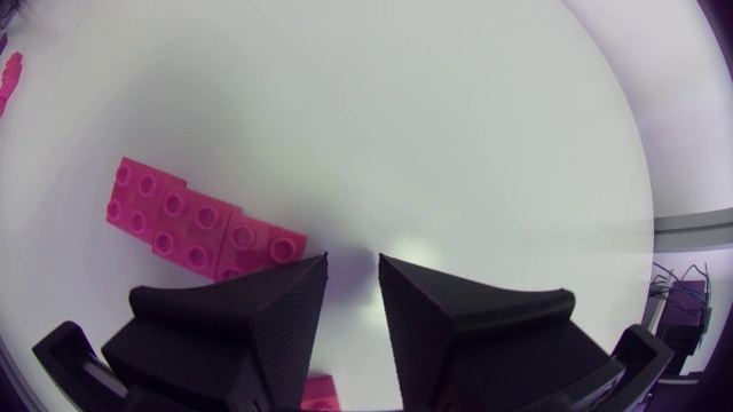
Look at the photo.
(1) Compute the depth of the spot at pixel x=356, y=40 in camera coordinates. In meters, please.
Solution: Approximately 0.130 m
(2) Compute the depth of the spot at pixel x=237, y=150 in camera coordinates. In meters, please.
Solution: Approximately 0.111 m
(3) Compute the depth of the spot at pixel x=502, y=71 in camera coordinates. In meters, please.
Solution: Approximately 0.154 m
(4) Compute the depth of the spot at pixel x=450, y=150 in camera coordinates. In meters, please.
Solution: Approximately 0.134 m
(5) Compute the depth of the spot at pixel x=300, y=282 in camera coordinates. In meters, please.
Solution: Approximately 0.073 m
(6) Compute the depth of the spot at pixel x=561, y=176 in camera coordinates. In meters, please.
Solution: Approximately 0.157 m
